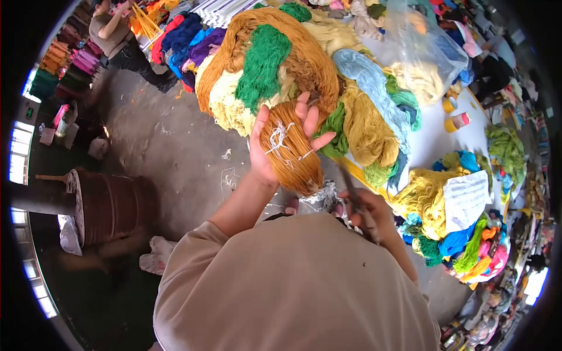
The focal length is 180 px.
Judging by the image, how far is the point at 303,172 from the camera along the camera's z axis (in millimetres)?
289

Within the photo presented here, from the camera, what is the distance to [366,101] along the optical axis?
0.584 m

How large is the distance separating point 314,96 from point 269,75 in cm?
25.7

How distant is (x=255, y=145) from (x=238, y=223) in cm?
15.4

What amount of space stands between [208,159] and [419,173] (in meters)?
1.516

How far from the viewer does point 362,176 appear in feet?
2.303

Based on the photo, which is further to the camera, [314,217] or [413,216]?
[413,216]

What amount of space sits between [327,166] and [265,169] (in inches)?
43.28

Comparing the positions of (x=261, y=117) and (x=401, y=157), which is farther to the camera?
(x=401, y=157)

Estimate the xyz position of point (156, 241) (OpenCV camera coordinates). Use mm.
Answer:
(-1151, 567, 1203)

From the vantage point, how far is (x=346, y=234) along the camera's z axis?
26.9 centimetres

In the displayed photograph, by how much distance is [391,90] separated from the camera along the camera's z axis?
0.674 meters

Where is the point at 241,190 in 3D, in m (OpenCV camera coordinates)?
(-0.083, 0.024, 0.321)

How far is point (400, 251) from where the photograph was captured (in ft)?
0.932

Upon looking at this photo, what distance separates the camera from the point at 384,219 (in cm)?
28.8

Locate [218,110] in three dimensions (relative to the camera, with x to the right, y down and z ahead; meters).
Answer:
(-0.315, -0.309, 0.747)

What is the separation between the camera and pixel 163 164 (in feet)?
4.753

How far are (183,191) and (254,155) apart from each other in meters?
1.436

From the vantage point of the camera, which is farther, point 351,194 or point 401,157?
point 401,157

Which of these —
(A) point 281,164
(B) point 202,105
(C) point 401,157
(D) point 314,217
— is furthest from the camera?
(B) point 202,105

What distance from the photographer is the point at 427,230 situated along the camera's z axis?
0.569 m

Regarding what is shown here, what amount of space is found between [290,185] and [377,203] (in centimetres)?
15.7

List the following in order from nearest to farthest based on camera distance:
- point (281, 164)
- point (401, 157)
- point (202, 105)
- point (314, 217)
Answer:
point (281, 164)
point (314, 217)
point (401, 157)
point (202, 105)
